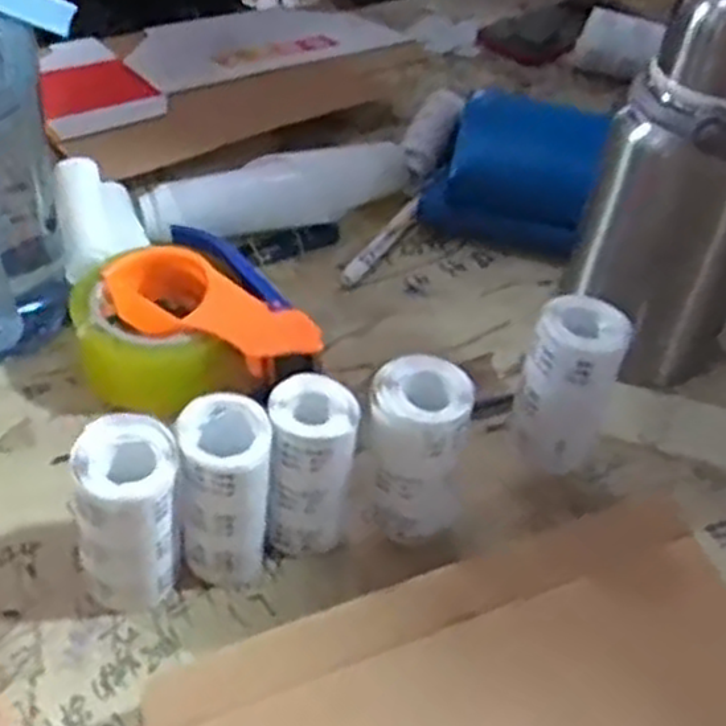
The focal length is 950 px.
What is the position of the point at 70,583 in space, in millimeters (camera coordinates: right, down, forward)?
(-151, 113, 484)

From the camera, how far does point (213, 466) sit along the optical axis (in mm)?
431

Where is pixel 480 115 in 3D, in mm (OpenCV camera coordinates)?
(89, -192, 743)

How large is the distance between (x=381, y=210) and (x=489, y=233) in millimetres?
98

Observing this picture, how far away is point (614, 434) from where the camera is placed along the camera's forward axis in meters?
0.62

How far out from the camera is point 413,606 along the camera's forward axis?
1.501 feet

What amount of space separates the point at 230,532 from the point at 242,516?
12 millimetres

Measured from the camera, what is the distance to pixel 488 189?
2.371 ft

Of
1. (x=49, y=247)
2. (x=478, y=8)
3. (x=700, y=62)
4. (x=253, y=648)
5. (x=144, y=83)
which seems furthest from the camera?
(x=478, y=8)

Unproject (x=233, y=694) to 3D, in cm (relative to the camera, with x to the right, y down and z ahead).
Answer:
(-5.7, 14.0, 41.7)

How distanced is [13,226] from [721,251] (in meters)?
0.43

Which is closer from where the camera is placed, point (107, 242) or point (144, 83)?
point (107, 242)

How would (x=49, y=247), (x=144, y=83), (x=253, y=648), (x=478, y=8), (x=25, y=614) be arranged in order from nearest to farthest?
(x=253, y=648) < (x=25, y=614) < (x=49, y=247) < (x=144, y=83) < (x=478, y=8)

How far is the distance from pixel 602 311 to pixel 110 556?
29.1cm

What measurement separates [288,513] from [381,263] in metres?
0.27

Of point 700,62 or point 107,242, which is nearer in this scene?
point 700,62

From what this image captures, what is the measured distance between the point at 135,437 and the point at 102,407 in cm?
14.8

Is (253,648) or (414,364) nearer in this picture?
(253,648)

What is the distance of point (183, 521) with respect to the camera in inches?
18.56

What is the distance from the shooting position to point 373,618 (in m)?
0.45

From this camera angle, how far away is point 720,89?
1.808ft

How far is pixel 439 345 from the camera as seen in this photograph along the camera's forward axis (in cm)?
65.5

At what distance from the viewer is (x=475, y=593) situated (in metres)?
0.47
